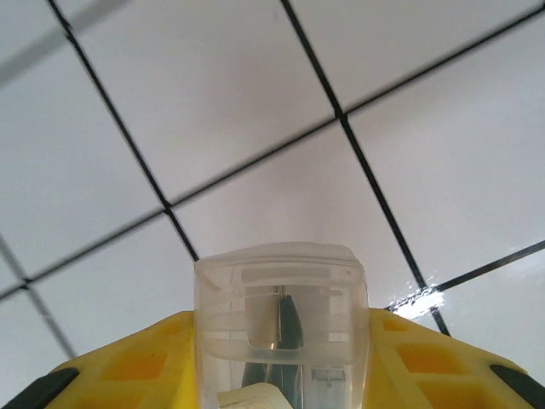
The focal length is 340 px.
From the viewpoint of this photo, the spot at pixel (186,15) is 159 mm away.
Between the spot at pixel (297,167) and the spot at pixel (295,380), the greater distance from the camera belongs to the spot at pixel (297,167).
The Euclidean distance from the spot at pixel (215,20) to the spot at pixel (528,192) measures 170 mm.
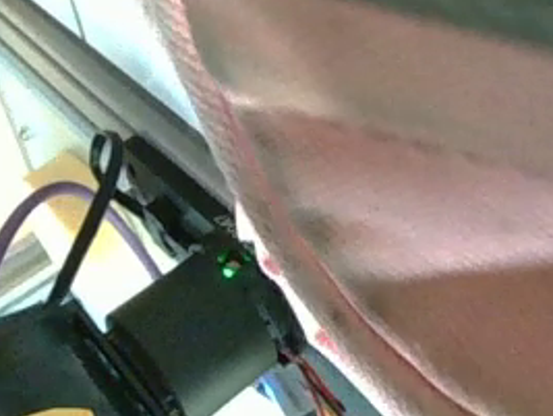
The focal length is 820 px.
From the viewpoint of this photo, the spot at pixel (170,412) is 336 mm away.
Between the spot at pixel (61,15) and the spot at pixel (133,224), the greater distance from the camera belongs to the spot at pixel (133,224).
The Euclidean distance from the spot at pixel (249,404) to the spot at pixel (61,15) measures 266 mm.
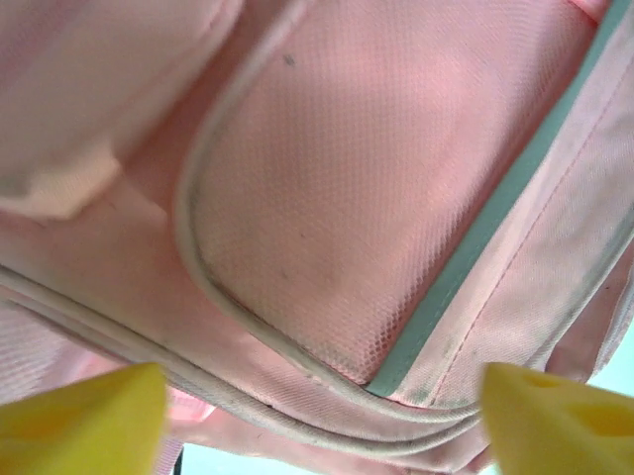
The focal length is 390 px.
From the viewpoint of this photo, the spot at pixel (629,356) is 322 mm away.
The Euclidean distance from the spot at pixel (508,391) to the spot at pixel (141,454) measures 79 mm.
